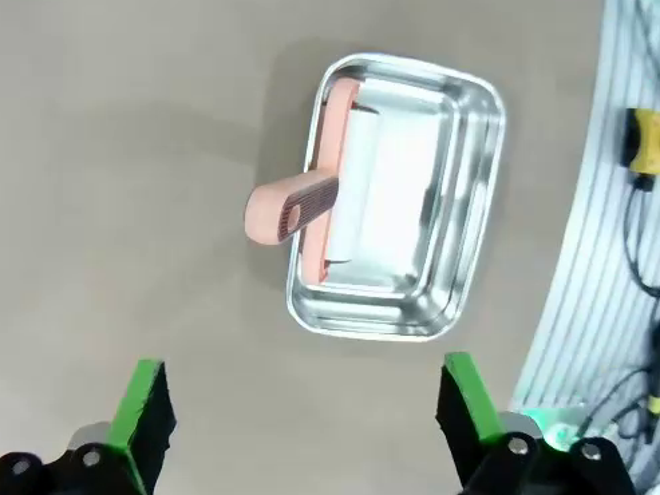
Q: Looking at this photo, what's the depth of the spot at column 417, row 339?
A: 33.7 cm or so.
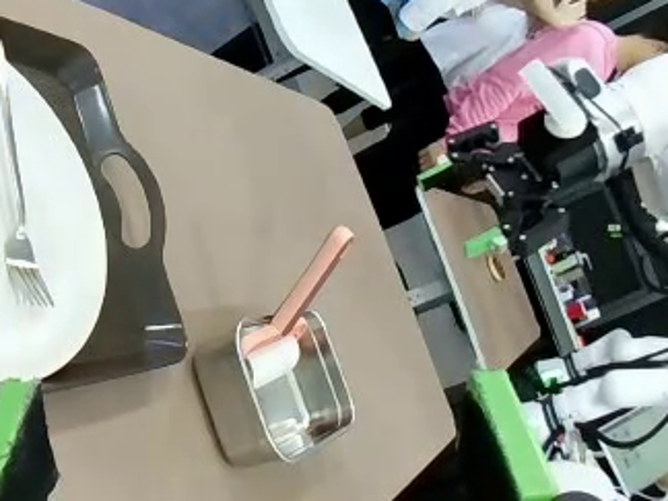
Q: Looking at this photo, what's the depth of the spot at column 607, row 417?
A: 205.4 cm or so.
